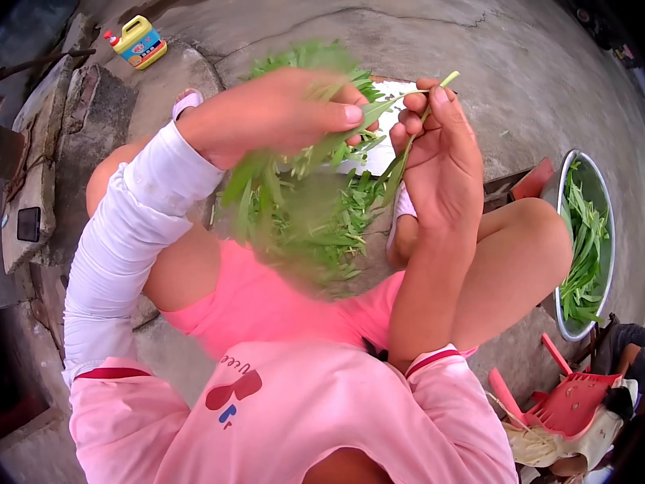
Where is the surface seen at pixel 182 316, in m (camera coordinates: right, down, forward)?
(-0.177, 0.095, 0.267)

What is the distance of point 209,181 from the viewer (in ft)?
0.55

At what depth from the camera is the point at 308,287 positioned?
0.63 m

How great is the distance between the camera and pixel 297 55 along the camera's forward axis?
1.554ft

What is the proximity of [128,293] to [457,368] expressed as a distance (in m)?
0.35

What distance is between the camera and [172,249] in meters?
0.25

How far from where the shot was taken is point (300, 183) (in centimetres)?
62.0

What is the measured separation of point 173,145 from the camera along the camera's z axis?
0.399 feet

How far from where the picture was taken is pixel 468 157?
5.76 inches

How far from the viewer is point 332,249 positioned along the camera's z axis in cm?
64.0

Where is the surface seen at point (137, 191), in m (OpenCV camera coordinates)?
(-0.121, -0.034, 0.126)

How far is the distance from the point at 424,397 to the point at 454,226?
17.5cm

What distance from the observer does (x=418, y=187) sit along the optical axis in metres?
0.20

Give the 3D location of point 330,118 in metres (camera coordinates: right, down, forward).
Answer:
(0.006, -0.080, 0.147)

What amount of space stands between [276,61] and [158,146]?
517mm

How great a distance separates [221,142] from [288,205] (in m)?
0.49
